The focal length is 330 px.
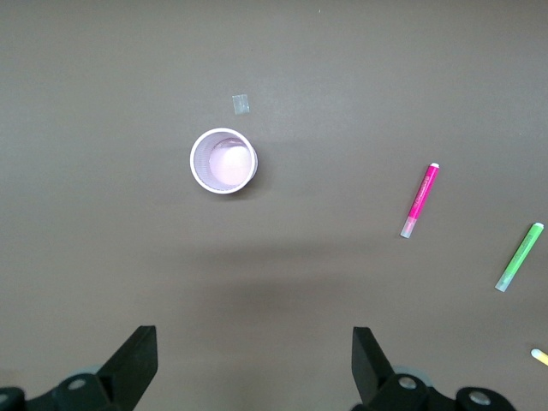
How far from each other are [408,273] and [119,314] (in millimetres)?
506

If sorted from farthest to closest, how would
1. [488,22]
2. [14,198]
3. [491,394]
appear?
1. [14,198]
2. [488,22]
3. [491,394]

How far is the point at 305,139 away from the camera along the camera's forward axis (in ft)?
1.76

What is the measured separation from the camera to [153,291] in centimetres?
57.2

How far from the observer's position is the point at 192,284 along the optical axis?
570 mm

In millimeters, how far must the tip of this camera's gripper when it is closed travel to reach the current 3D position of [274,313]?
429

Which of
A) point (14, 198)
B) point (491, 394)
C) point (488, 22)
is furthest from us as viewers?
point (14, 198)

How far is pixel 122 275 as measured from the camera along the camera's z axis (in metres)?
0.57

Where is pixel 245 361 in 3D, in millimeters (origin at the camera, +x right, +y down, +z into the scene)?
(-56, 271, 588)

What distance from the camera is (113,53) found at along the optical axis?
0.52 metres

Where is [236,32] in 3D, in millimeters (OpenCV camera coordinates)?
(-62, -277, 516)

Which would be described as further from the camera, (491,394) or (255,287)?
(255,287)

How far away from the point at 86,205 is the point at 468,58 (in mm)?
665

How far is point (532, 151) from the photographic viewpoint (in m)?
0.54

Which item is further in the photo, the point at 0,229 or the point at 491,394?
the point at 0,229

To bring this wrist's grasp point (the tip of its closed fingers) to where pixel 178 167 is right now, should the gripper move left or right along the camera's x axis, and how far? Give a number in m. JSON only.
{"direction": "left", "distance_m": 0.151}

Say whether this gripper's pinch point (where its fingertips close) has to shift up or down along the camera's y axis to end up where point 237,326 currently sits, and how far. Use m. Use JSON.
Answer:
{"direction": "down", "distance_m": 0.143}

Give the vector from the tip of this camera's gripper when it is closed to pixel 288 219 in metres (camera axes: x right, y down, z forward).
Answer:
(0.031, -0.045, 0.390)

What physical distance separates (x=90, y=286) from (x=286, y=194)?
14.76 inches

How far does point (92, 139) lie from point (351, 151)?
422 millimetres

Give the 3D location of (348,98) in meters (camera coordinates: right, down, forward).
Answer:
(0.115, -0.176, 0.528)

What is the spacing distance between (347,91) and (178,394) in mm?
603

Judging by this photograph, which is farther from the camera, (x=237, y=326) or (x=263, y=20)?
(x=237, y=326)

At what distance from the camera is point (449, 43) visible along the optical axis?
1.693ft

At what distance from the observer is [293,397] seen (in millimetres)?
596

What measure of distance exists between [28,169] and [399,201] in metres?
0.62

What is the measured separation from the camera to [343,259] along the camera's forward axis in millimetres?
562
